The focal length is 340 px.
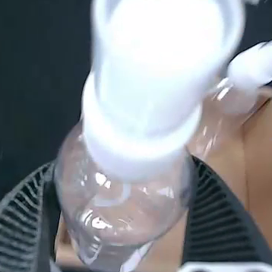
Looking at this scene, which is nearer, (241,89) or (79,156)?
(79,156)

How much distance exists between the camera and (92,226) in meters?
0.108

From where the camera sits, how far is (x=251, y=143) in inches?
12.18

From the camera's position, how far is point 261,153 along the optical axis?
0.293 metres

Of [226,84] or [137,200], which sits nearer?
[137,200]

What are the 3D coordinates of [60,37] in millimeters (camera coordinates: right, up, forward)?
(-76, 99, 339)

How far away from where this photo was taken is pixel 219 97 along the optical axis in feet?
0.801

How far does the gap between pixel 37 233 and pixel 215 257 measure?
0.048 meters

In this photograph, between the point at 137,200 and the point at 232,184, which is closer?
the point at 137,200

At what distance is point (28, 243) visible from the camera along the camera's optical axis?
93 mm

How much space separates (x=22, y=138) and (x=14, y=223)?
8.03 inches

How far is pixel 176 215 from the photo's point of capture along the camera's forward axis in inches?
4.34

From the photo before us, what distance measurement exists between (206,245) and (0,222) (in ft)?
0.186

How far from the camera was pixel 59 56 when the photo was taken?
0.330 meters

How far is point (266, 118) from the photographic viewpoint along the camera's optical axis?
0.294 m

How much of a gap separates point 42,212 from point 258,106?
0.803 feet

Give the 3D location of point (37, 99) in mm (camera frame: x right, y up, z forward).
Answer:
(-89, 33, 307)

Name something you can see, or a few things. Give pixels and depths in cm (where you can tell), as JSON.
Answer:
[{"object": "brown cardboard box", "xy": [263, 172], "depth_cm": 28.4}, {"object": "white-topped clear plastic bottle", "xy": [131, 126]}]
